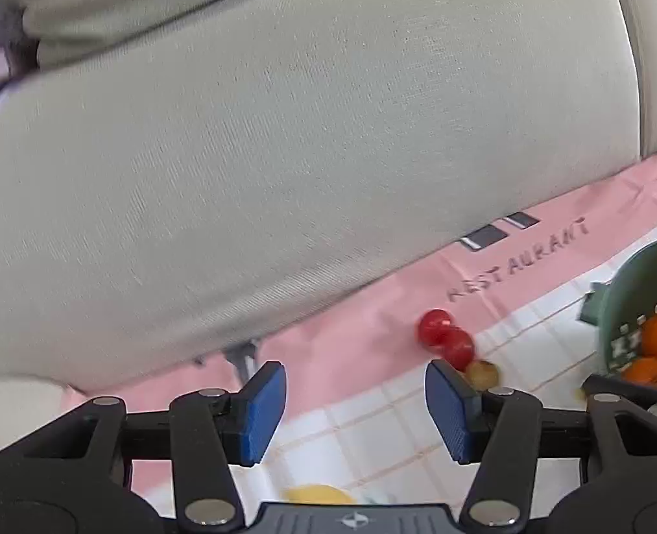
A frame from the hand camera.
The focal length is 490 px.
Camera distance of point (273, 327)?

47.9cm

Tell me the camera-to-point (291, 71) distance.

39.4cm

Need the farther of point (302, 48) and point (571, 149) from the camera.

point (571, 149)

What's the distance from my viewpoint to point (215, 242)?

43.2cm

